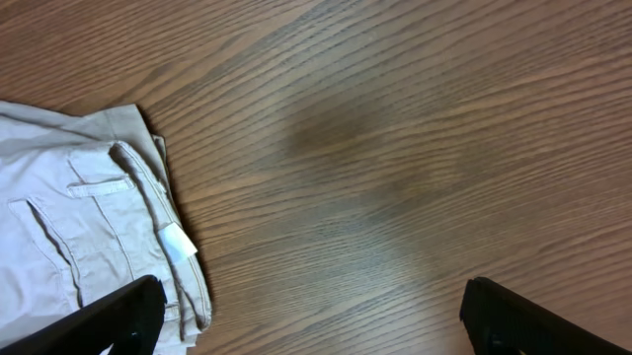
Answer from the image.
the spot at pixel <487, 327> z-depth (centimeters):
8.3
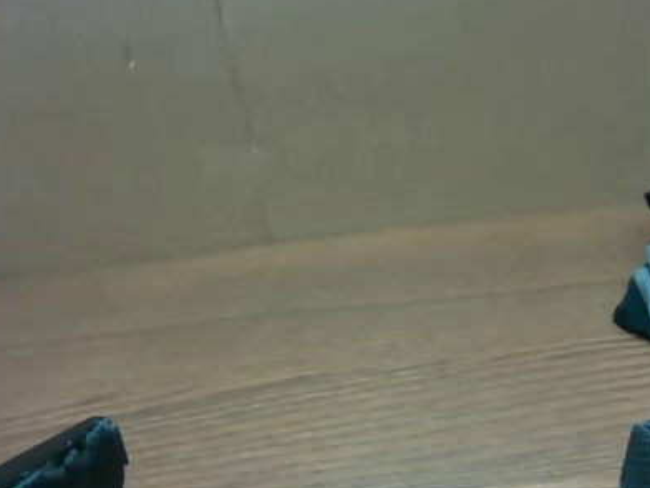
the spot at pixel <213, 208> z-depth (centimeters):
63.1
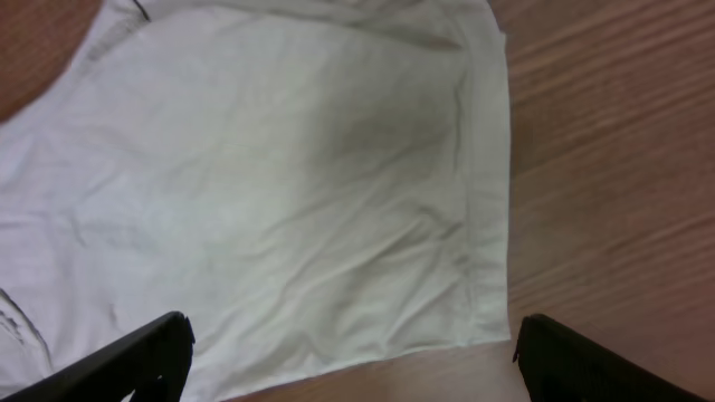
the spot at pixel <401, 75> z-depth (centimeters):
24.6
